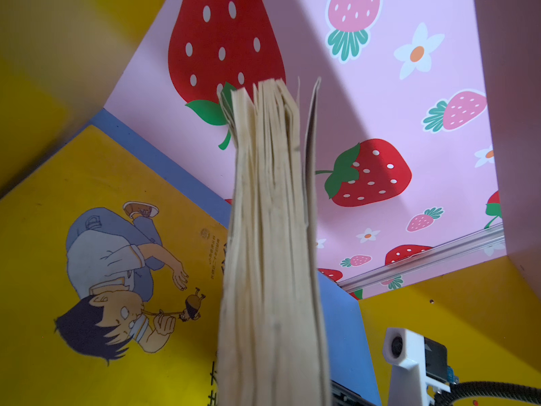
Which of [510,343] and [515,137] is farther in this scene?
[510,343]

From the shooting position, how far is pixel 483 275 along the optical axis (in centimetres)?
33.6

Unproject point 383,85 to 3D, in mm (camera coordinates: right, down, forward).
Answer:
(178, -170, 355)

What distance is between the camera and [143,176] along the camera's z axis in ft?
0.670

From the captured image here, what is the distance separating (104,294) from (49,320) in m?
0.025

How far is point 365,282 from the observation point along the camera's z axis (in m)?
0.771

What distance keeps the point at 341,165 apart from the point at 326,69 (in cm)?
17.4

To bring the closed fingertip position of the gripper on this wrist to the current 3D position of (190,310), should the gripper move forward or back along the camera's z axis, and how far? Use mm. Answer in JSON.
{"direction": "forward", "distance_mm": 80}

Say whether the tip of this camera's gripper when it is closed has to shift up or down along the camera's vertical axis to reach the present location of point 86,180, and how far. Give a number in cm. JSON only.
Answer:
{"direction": "up", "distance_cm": 7.0}

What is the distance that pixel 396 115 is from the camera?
1.268ft

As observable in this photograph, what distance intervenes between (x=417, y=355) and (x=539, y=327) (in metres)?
0.233

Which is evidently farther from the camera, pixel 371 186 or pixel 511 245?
pixel 371 186

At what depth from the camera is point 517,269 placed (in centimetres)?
31.2

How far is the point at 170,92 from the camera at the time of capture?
36.2 centimetres

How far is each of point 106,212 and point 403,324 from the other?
0.450 meters

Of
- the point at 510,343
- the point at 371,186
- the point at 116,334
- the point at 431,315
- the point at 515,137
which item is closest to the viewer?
the point at 116,334

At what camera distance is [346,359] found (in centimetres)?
32.1

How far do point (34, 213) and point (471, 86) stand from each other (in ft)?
1.743

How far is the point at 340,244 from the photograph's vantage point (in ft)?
2.121

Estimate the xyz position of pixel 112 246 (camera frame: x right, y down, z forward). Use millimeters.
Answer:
(-107, 28, 157)

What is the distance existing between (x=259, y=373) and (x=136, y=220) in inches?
6.21

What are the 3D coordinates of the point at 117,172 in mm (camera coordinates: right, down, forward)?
(-121, -22, 187)

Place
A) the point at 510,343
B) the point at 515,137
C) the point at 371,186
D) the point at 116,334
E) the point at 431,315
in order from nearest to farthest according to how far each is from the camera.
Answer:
the point at 116,334
the point at 515,137
the point at 510,343
the point at 431,315
the point at 371,186

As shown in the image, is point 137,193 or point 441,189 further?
point 441,189

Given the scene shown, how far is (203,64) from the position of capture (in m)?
0.336

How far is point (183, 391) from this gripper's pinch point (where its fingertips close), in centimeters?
9.7

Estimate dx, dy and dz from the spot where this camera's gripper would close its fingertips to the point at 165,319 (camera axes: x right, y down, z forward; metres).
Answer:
(-0.076, 0.020, 0.065)
